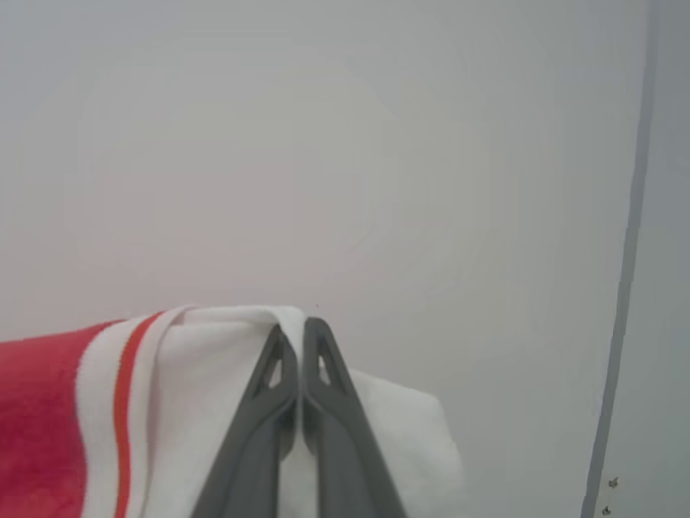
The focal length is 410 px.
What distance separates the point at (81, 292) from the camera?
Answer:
~0.276 metres
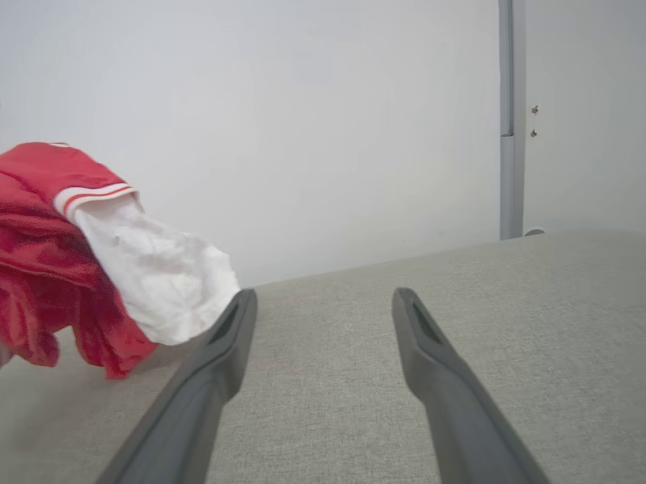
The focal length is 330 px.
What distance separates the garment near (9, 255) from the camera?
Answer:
~0.206 metres
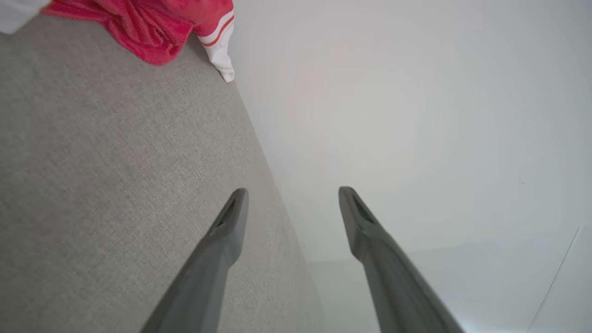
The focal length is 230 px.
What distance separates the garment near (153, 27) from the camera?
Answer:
~0.169 metres
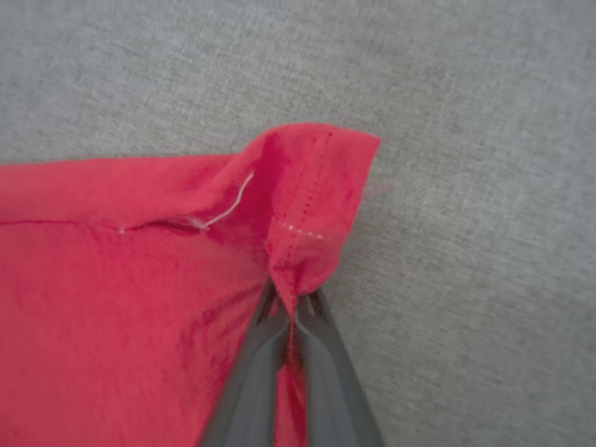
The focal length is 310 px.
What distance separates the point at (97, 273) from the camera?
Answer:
~0.108 metres
